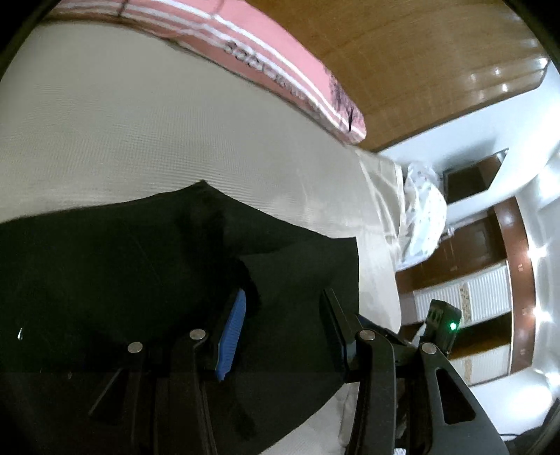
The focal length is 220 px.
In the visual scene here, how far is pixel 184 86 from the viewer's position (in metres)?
0.21

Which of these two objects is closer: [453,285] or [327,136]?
[327,136]

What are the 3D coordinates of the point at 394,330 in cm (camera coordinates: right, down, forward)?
(29.6, 24.6, 46.8)

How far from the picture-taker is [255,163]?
27.1 cm

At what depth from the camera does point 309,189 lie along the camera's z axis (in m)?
0.36

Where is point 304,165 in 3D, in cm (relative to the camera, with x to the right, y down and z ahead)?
(4.3, -12.7, 37.2)

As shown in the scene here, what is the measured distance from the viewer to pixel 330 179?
17.27 inches

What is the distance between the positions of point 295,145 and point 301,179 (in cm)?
7.4

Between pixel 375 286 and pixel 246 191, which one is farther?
pixel 375 286

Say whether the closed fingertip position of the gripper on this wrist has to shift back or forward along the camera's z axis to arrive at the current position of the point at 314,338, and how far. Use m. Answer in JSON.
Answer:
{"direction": "forward", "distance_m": 0.070}

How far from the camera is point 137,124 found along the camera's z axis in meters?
0.15

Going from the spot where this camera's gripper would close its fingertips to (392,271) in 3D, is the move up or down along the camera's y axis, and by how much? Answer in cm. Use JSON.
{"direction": "down", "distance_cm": 7.5}

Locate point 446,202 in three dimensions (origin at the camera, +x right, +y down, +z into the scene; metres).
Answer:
(1.484, -0.304, 1.497)

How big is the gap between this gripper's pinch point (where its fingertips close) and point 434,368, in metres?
0.10

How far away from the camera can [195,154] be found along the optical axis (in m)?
0.20

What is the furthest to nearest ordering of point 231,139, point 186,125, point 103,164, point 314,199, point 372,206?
point 372,206, point 314,199, point 231,139, point 186,125, point 103,164

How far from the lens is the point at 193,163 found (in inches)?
7.78

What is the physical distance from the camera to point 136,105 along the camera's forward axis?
0.15 metres

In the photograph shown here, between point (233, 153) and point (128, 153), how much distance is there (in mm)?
129

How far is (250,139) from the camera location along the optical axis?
279 millimetres

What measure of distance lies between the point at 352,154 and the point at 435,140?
2.056ft

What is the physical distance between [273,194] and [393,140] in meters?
0.87

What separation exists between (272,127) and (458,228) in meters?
4.46

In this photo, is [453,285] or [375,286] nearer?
[375,286]

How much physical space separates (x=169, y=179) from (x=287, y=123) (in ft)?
0.94

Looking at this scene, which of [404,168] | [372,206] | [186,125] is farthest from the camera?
[404,168]

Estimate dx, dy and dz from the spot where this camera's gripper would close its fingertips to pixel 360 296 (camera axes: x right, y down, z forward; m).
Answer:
(0.162, 0.086, 0.272)
